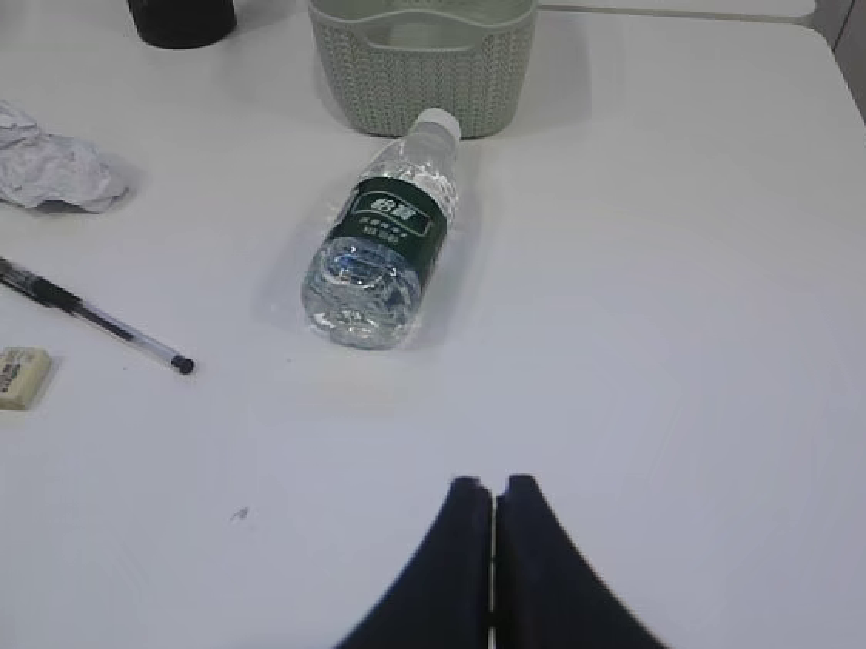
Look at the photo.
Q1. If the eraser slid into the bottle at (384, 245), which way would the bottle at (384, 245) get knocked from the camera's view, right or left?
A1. Right

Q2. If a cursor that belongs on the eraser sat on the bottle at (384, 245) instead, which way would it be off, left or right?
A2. Right

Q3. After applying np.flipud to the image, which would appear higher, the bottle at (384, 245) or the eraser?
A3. The eraser

